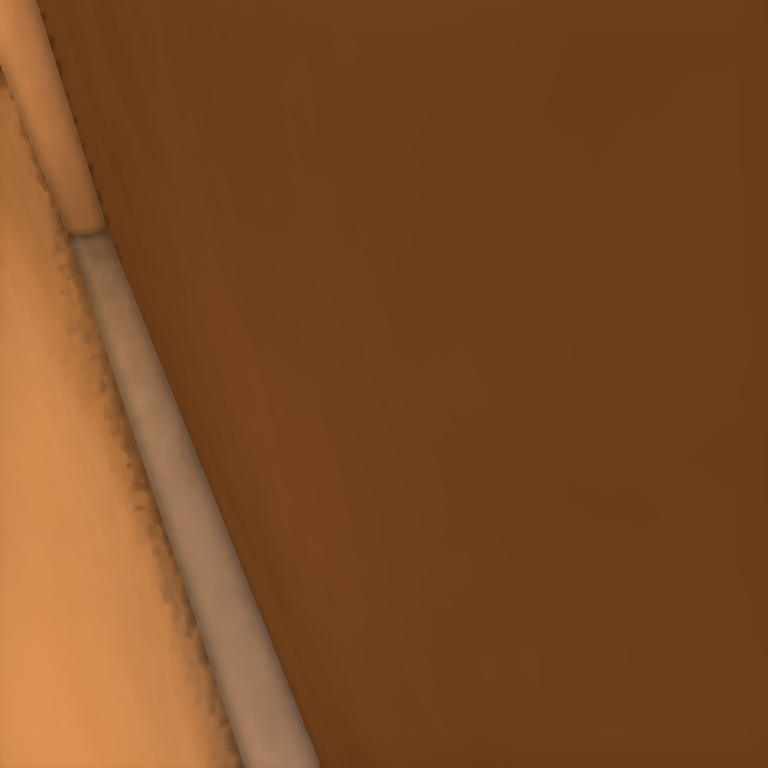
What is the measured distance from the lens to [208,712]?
698 mm

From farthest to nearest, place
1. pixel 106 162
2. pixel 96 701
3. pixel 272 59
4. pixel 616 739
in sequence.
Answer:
pixel 106 162 > pixel 96 701 > pixel 272 59 > pixel 616 739

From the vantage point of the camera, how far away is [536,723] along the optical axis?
174mm

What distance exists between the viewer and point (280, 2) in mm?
172

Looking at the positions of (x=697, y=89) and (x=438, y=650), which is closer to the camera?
(x=697, y=89)

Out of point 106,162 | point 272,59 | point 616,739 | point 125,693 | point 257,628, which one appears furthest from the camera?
point 257,628

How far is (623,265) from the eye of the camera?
0.299 feet

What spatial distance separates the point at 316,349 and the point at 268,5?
149 mm

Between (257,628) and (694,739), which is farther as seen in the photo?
(257,628)

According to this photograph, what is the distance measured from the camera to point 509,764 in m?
0.20

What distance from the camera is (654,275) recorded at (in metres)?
0.09

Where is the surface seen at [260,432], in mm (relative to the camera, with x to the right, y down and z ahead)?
(-124, 49, 461)

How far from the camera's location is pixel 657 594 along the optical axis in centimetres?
10.8

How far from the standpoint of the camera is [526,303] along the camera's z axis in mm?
115

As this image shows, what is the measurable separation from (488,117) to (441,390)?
0.08 metres

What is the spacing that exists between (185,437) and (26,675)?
56.82 inches

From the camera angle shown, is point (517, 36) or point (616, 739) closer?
point (517, 36)

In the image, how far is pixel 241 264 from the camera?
33.0 centimetres

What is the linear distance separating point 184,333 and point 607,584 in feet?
2.47

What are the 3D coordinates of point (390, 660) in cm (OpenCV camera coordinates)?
(0.4, 19.0, 31.6)

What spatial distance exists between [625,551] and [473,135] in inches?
4.28

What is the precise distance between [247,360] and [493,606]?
305mm

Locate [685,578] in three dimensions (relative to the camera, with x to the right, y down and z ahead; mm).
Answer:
(66, 43, 101)
